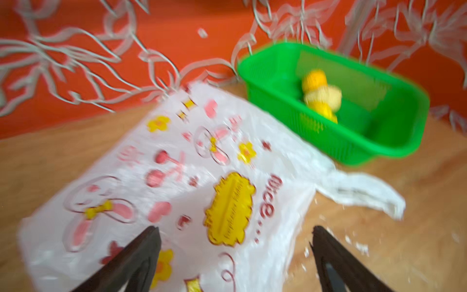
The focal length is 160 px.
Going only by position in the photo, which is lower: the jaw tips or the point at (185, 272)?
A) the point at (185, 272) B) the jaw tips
A)
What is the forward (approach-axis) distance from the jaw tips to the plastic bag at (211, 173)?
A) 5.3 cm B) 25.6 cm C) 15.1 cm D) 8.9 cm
C)
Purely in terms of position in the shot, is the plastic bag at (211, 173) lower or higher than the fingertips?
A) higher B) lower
A)
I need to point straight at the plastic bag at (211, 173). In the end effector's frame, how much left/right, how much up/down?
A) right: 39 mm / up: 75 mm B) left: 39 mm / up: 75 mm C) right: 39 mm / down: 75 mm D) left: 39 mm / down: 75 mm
D)
